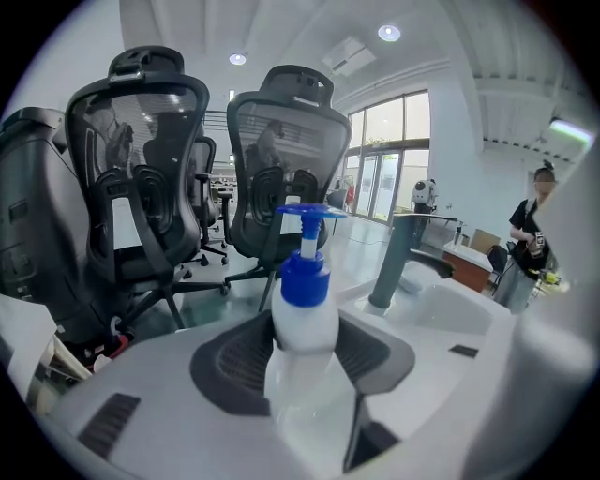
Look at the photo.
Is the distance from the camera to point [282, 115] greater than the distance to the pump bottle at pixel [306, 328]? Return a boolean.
True

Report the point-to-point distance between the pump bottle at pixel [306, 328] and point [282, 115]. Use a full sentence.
Measured in 3D, the distance from the pump bottle at pixel [306, 328] to point [282, 115] is 0.593m.

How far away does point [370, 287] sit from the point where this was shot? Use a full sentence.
In this image, the depth of point [370, 287] is roughly 0.291m.

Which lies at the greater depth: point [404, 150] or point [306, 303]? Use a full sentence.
Between point [306, 303] and point [404, 150], the one that lies farther from the camera is point [404, 150].

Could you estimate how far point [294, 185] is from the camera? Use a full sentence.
Point [294, 185] sits 0.553m from the camera.

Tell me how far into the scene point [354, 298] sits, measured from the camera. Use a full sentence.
Point [354, 298] has a depth from the camera of 0.259m.

